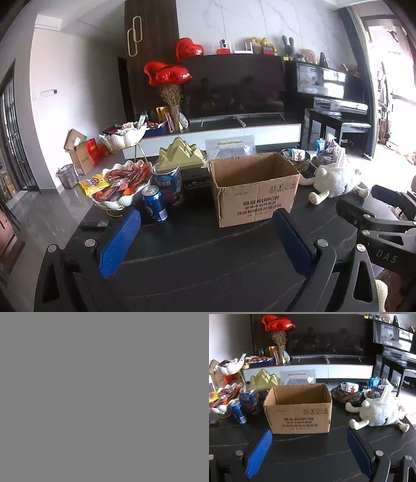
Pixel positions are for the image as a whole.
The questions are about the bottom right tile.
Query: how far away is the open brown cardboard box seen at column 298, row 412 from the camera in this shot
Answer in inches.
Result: I'd estimate 14.7 in.
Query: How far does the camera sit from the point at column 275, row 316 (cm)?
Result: Close to 128.8 cm.
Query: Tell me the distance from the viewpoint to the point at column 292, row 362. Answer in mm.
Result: Its depth is about 1577 mm.
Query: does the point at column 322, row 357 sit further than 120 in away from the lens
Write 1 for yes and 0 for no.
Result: 0
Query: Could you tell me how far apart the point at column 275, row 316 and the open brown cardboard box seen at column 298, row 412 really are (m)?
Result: Around 1.618 m, point to point.
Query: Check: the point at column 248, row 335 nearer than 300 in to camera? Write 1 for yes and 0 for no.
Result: 1
